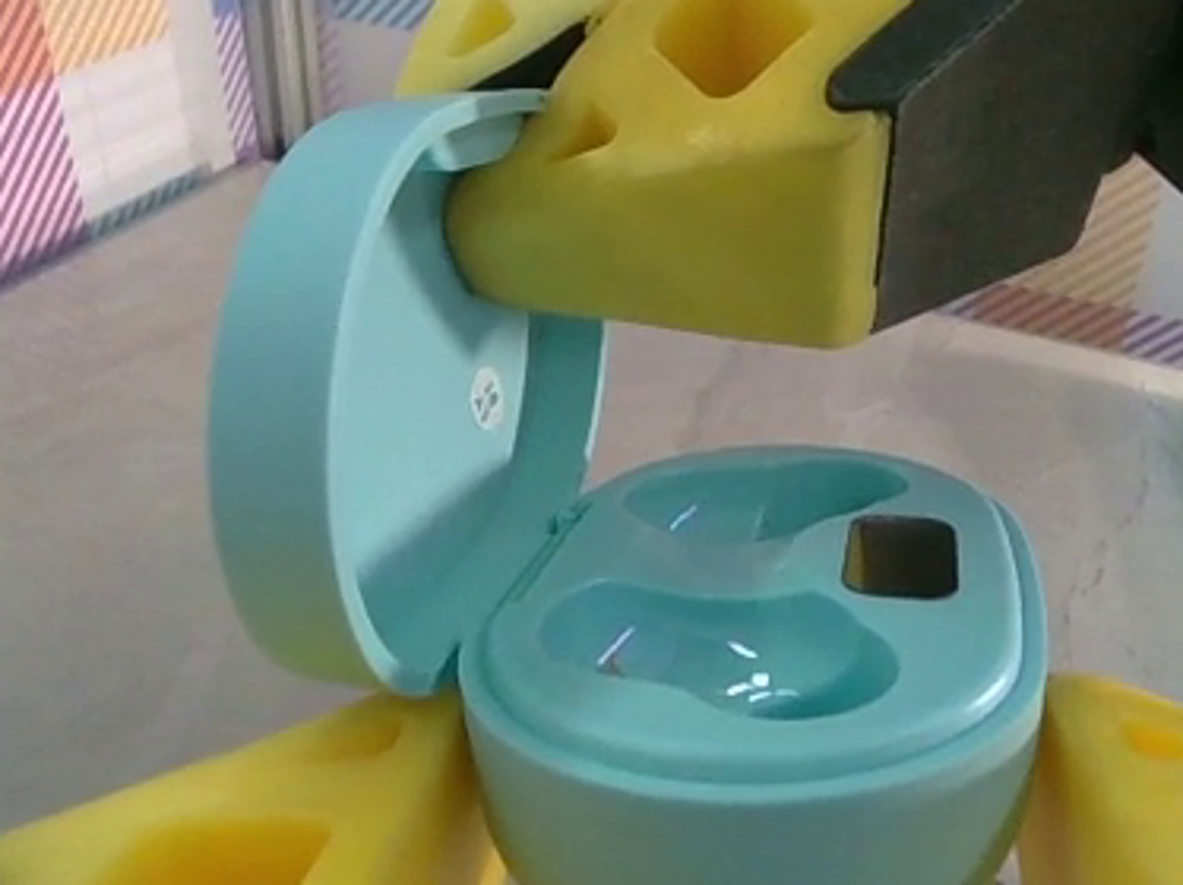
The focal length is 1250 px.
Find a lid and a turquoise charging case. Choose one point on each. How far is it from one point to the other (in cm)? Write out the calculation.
Lid: pixel (400, 421), depth ≈ 9.2 cm
Turquoise charging case: pixel (751, 674), depth ≈ 7.9 cm
Gap across the image ≈ 3.0 cm
Depth gap = 9.2 − 7.9 = 1.3 cm
Distance = √(gap across the image² + depth gap²) = √(3.0² + 1.3²) = 3.3 cm
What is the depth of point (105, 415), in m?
0.526
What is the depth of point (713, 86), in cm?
10.7
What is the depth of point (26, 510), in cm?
46.8
